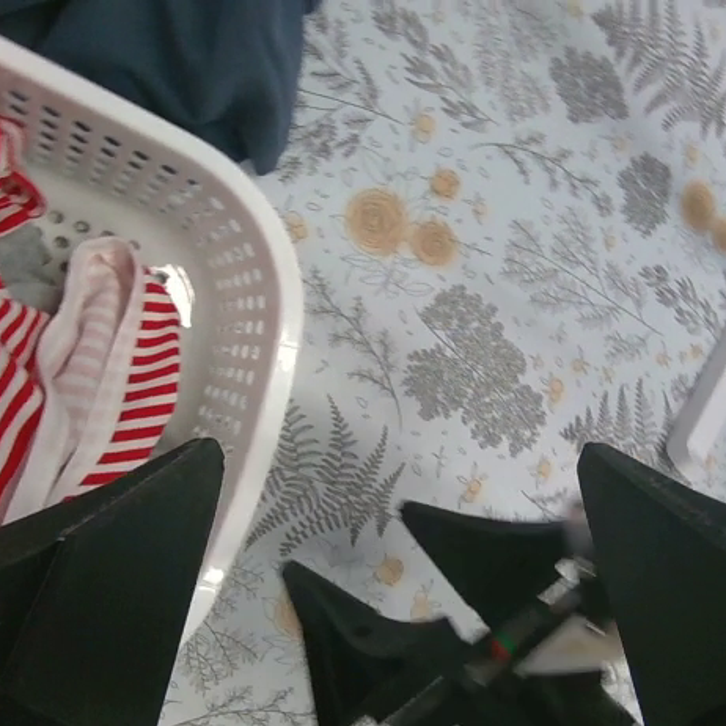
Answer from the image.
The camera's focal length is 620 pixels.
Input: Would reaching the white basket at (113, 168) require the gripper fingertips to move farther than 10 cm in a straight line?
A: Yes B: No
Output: A
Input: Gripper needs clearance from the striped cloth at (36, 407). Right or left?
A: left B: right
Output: B
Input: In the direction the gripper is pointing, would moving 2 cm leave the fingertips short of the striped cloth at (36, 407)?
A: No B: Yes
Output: B
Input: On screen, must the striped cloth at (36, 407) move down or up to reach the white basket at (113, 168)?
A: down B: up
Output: B
